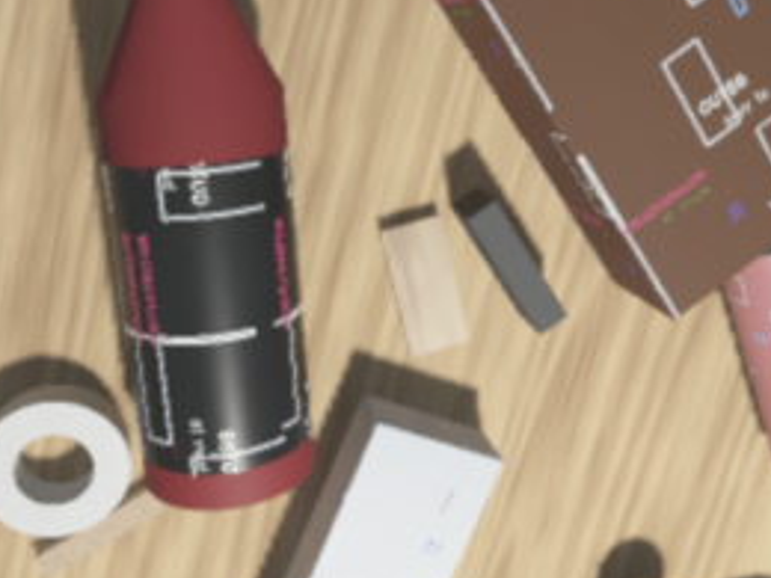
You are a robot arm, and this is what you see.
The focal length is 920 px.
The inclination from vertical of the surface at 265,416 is 65°.
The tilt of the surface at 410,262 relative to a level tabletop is 0°.
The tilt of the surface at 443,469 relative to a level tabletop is 0°.
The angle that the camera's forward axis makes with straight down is 21°.
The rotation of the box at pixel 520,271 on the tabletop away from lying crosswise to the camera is 57°.
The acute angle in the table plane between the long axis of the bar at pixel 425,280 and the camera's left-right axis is 77°.
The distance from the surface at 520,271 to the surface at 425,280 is 0.04 m.
